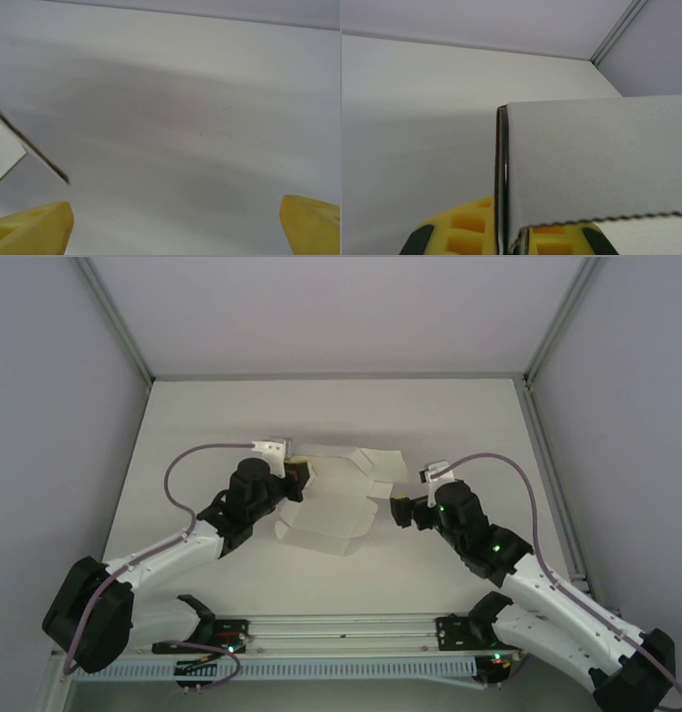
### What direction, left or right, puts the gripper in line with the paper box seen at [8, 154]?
left

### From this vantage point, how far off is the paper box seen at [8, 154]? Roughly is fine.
~315mm

